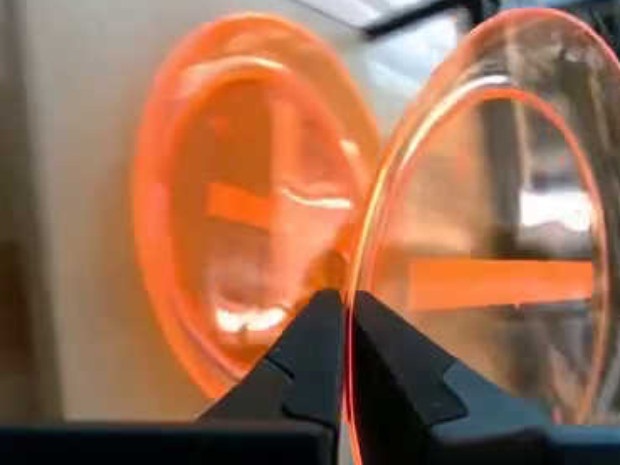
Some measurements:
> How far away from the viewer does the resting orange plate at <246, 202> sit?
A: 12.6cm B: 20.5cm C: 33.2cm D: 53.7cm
B: 20.5cm
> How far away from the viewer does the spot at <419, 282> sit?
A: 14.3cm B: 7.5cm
A: 14.3cm
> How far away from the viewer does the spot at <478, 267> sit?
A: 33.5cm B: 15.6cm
B: 15.6cm
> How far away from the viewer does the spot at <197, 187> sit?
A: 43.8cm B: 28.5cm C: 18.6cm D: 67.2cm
C: 18.6cm
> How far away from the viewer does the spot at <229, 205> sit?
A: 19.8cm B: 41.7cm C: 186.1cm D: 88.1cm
A: 19.8cm
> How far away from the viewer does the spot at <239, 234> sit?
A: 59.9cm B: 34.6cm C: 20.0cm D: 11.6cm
C: 20.0cm
